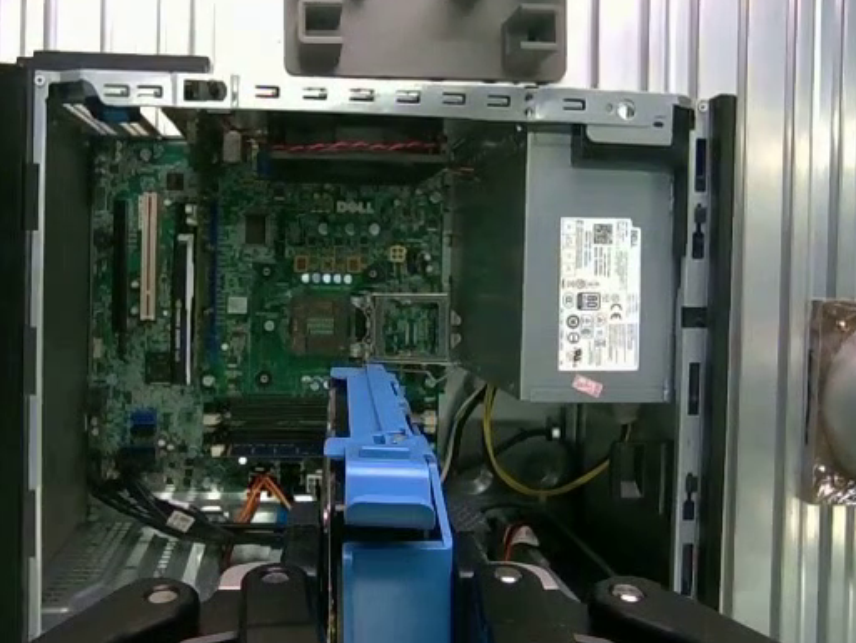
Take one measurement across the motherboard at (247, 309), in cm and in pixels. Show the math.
True size: about 24.5 cm
Opposite edges: (92, 309), (448, 309)
Size in the image = 448 - 92 = 356 px
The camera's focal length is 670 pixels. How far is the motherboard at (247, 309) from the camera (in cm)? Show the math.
Distance = focal length * true size / size in the image = 670 * 24.5 / 356 = 46.1 cm
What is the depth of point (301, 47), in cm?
44.6
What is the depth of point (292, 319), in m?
0.464
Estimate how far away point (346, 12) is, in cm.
47.6
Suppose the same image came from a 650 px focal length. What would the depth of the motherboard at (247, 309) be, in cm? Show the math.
Distance = focal length * true size / size in the image = 650 * 24.5 / 356 = 44.7 cm
